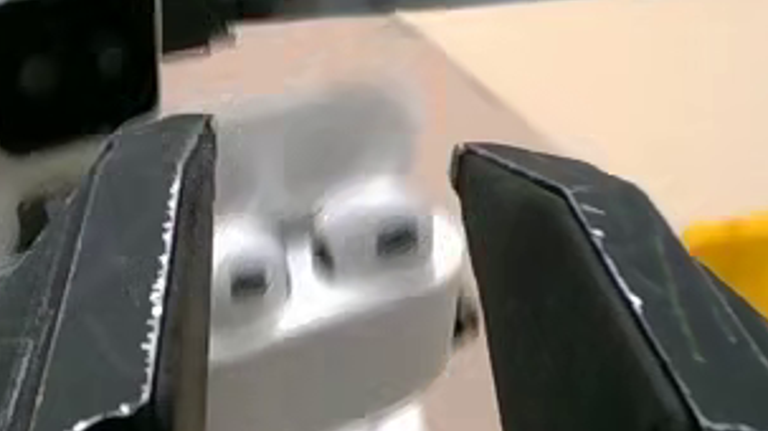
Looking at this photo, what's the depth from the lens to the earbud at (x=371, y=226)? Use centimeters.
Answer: 15.4 centimeters
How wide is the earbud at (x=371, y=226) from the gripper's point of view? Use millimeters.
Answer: 15 millimeters
